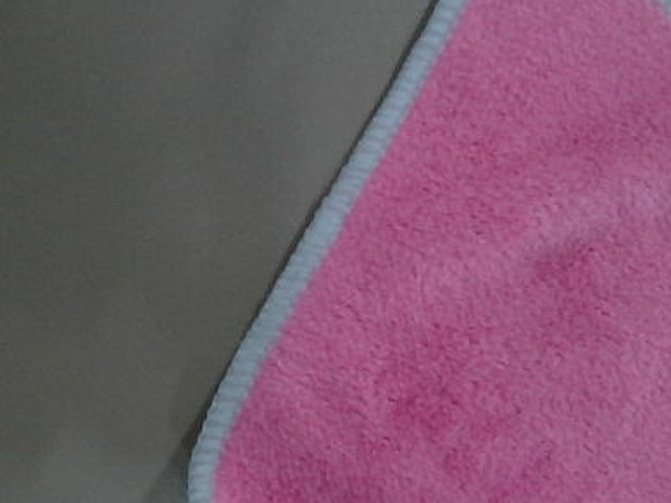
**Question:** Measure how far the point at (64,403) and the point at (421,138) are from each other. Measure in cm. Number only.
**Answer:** 10.0

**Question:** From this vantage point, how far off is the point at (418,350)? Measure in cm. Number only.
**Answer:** 19.5

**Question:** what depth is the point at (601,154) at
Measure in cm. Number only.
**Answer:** 20.5

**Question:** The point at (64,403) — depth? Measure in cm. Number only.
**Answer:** 16.9

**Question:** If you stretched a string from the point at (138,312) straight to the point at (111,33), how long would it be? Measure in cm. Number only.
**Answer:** 5.9

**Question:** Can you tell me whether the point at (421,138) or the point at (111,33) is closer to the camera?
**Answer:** point at (111,33)

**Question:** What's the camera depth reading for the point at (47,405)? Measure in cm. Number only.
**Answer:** 16.8

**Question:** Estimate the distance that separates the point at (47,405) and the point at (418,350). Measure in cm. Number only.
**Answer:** 8.5

